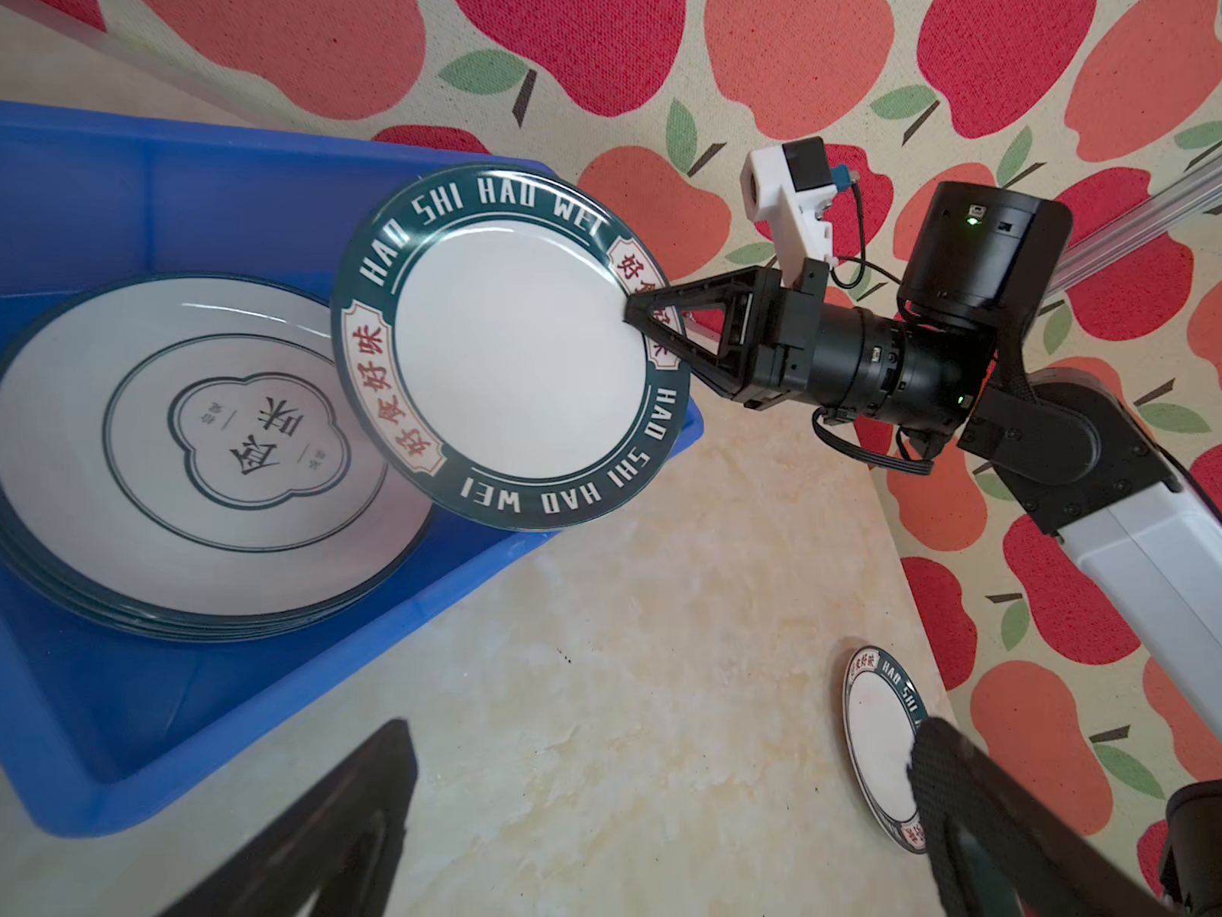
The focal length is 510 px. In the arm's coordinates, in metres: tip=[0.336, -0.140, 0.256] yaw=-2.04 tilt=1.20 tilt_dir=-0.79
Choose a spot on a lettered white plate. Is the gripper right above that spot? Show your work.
Lettered white plate: pixel (190, 491)
Where the gripper would land: (338, 809)
Error right in the picture ≈ -0.107 m
Error up in the picture ≈ 0.114 m
Picture right, in the arm's axes = (cos(yaw), sin(yaw)) = (cos(-2.04), sin(-2.04)) = (-0.452, -0.892)
Picture up, in the arm's axes = (-sin(yaw), cos(yaw)) = (0.892, -0.452)
Move = error right × picture right + error up × picture up = -0.107 × (-0.452, -0.892) + 0.114 × (0.892, -0.452) = (0.150, 0.044) m
Goal = tip + move = (0.336, -0.140) + (0.150, 0.044) = (0.486, -0.096) m
Distance to move = √(0.150² + 0.044²) = 0.156 m
Lined up (within 0.02 m)? 0.156 ≥ 0.02, so no
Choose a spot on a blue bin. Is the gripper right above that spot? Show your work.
Blue bin: pixel (83, 199)
Where the gripper would land: (338, 809)
Error right in the picture ≈ -0.187 m
Error up in the picture ≈ 0.205 m
Picture right, in the arm's axes = (cos(yaw), sin(yaw)) = (cos(-2.04), sin(-2.04)) = (-0.452, -0.892)
Picture up, in the arm's axes = (-sin(yaw), cos(yaw)) = (0.892, -0.452)
Move = error right × picture right + error up × picture up = -0.187 × (-0.452, -0.892) + 0.205 × (0.892, -0.452) = (0.267, 0.074) m
Goal = tip + move = (0.336, -0.140) + (0.267, 0.074) = (0.603, -0.066) m
Distance to move = √(0.267² + 0.074²) = 0.277 m
Lined up (within 0.02 m)? 0.277 ≥ 0.02, so no
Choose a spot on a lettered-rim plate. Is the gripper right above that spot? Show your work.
Lettered-rim plate: pixel (440, 205)
Where the gripper would land: (338, 809)
Error right in the picture ≈ -0.063 m, ignoring height (the point only appears right of the landing spot because of the viewpoint)
Error up in the picture ≈ 0.227 m
Picture right, in the arm's axes = (cos(yaw), sin(yaw)) = (cos(-2.04), sin(-2.04)) = (-0.452, -0.892)
Picture up, in the arm's axes = (-sin(yaw), cos(yaw)) = (0.892, -0.452)
Move = error right × picture right + error up × picture up = -0.063 × (-0.452, -0.892) + 0.227 × (0.892, -0.452) = (0.231, -0.046) m
Goal = tip + move = (0.336, -0.140) + (0.231, -0.046) = (0.567, -0.186) m
Distance to move = √(0.231² + (-0.046)²) = 0.236 m
Lined up (within 0.02 m)? 0.236 ≥ 0.02, so no
